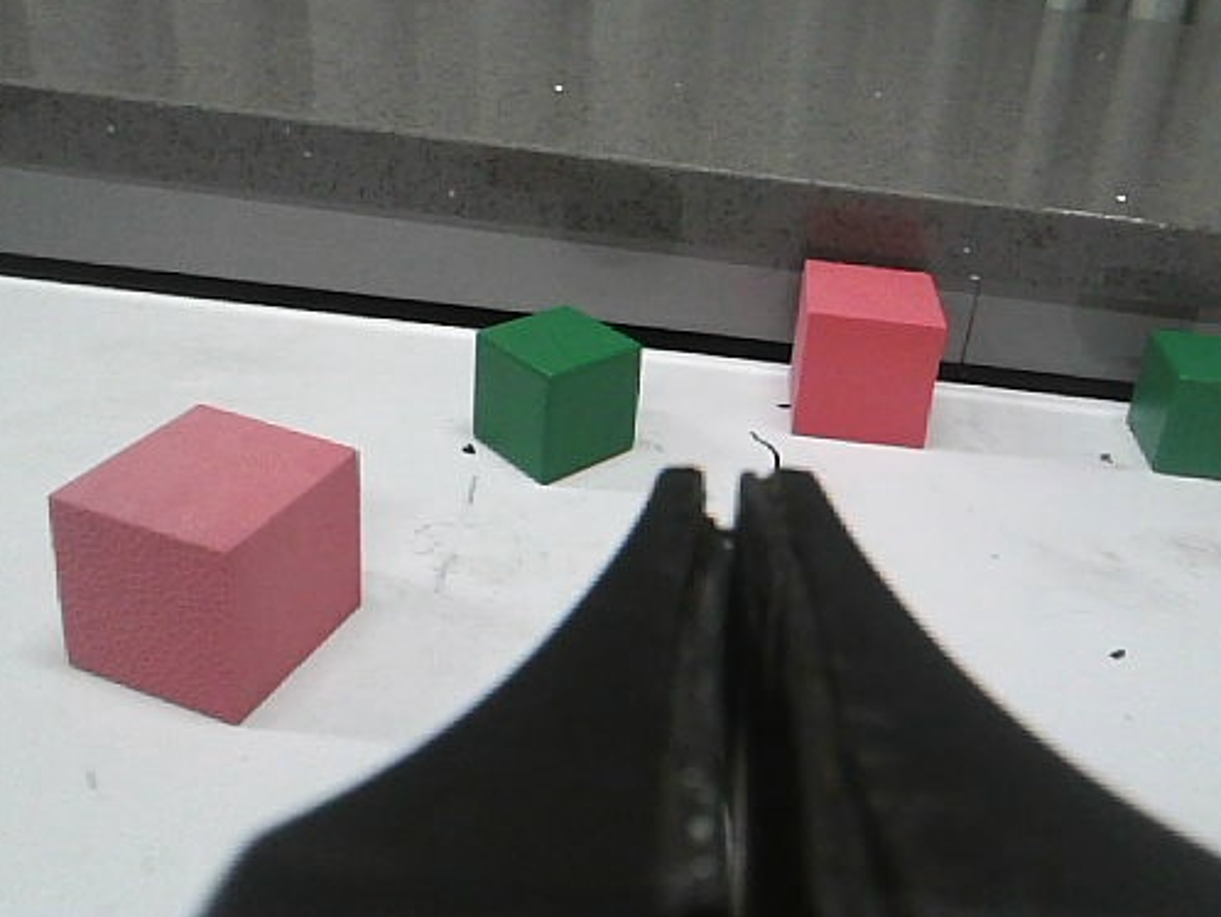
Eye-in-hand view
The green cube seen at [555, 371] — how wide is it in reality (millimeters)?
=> Approx. 63 mm.
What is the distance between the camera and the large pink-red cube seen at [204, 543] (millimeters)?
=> Approx. 319 mm.
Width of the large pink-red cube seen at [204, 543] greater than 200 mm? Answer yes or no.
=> No.
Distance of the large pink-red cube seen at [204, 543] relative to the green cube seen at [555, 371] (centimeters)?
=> Approx. 15 cm.
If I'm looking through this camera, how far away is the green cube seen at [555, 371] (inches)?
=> Approx. 18 in.
